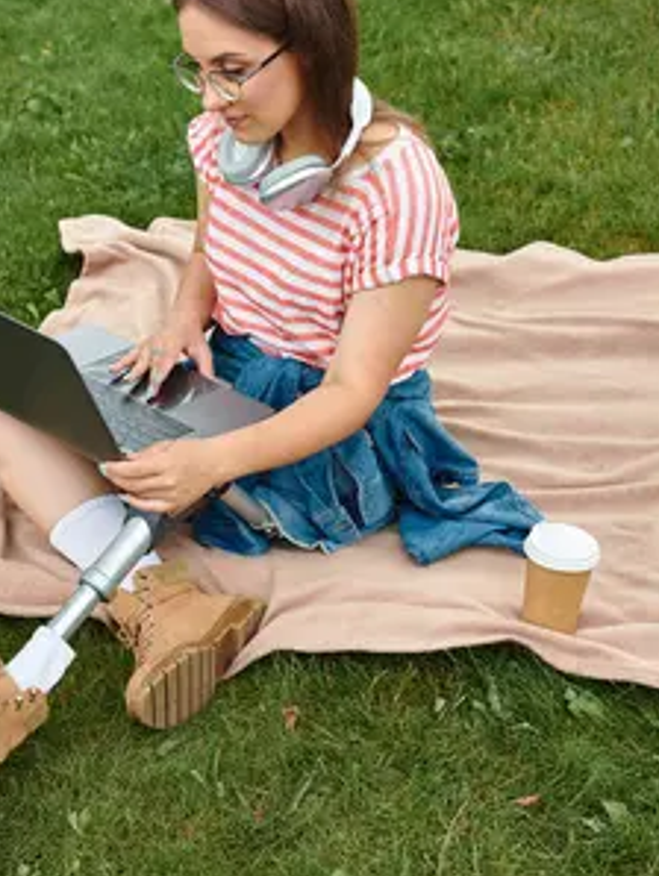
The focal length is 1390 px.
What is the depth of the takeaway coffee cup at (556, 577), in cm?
313.3
